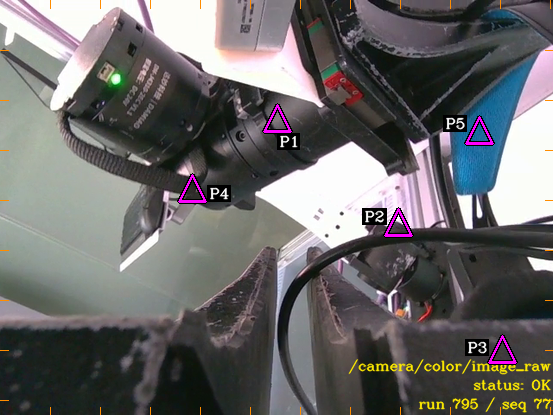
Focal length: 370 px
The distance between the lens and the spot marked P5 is 0.204m.
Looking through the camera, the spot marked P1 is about 0.183m away.
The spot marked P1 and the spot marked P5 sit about 0.116m from each other.
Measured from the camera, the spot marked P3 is 0.031m away.
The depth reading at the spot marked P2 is 0.678m.
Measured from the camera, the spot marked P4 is 0.212m away.
